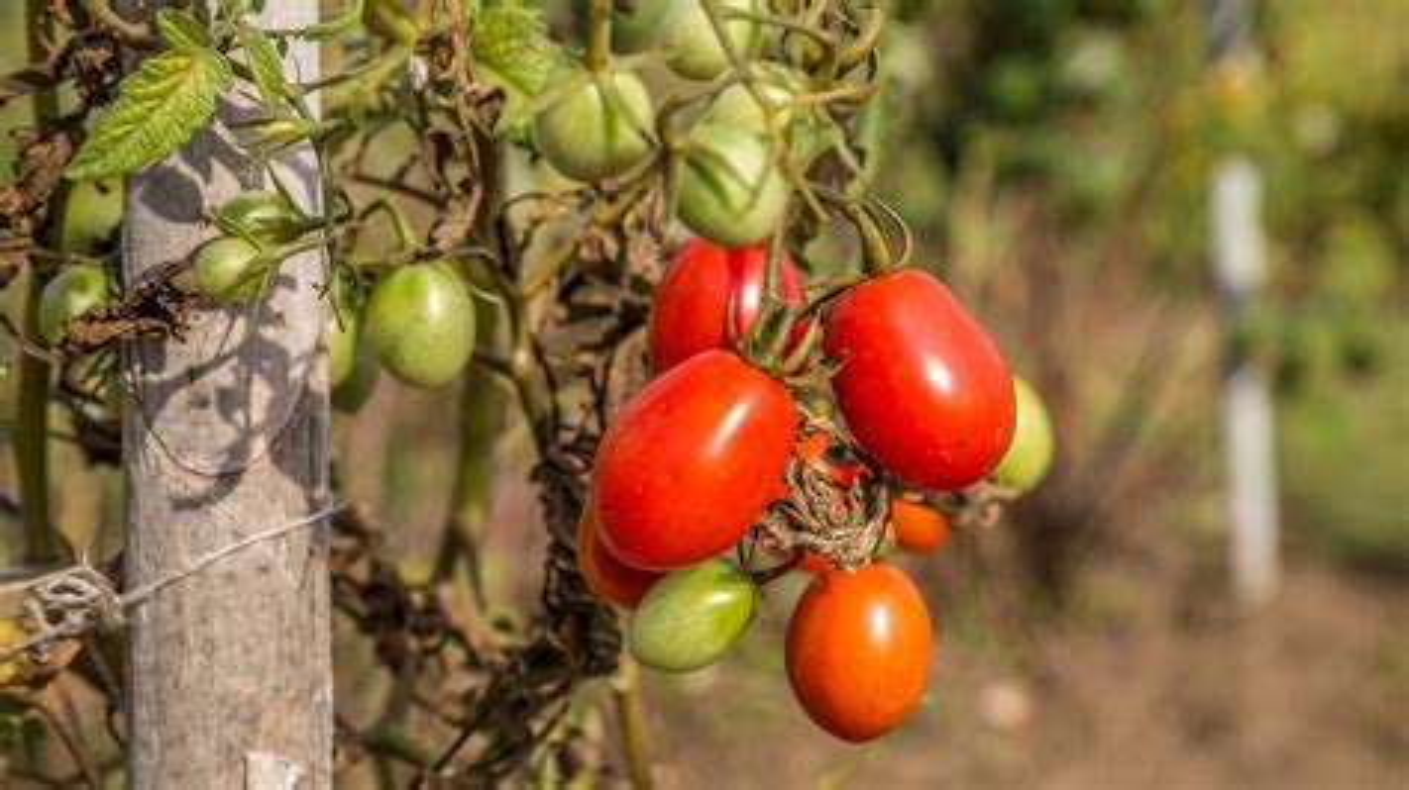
Judging by eye, the ripening tomato at (920, 381) is 814 mm from the camera.
The 3D distance between the green tomato at (694, 616) and the orange tomato at (860, 651) comes to 47 mm.
The orange tomato at (860, 651) is approximately 39 mm in width.
